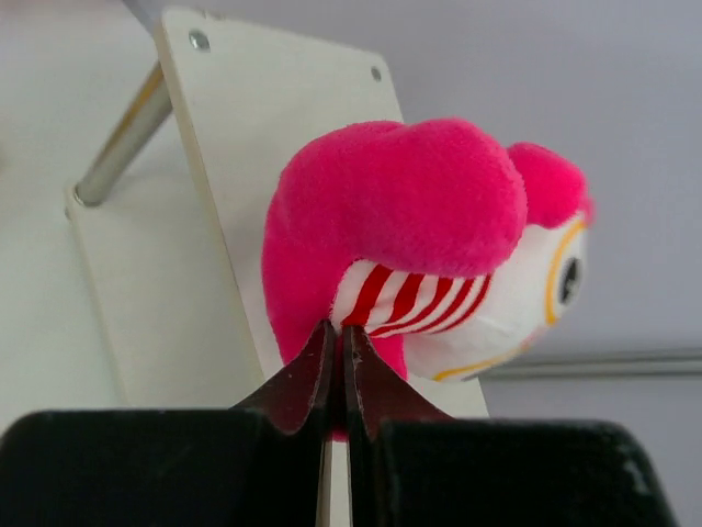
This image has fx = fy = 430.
In this photo, of the board at <252, 143> and the doll at <417, 220>, the more distant one is the board.
Seen from the camera, point <88, 119> lies at a depth of fifty-three centimetres.
Measured from the camera, point <137, 167> is fifty-six centimetres away.
